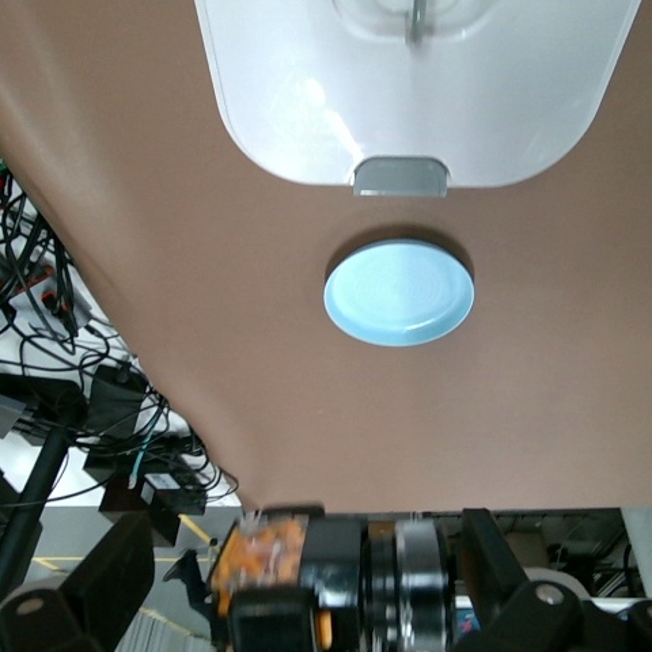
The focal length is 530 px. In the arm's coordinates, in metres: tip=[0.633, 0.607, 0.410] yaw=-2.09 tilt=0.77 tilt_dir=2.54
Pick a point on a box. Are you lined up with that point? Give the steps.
Box: pixel (314, 110)
Going straight down, the gripper lands at: (349, 105)
Gap right in the picture ≈ -0.022 m
Gap up in the picture ≈ -0.003 m
Picture right, in the arm's axes = (cos(yaw), sin(yaw)) = (cos(-2.09), sin(-2.09)) = (-0.496, -0.868)
Picture up, in the arm's axes = (-sin(yaw), cos(yaw)) = (0.868, -0.496)
Move = gap right · picture right + gap up · picture up = -0.022 · (-0.496, -0.868) + (-0.003) · (0.868, -0.496) = (0.008, 0.021) m
Goal = tip + move = (0.633, 0.607) + (0.008, 0.021) = (0.641, 0.628) m
Length of the move = √(0.008² + 0.021²) = 0.022 m
Lined up (within 0.02 m)? 0.022 ≥ 0.02, so no
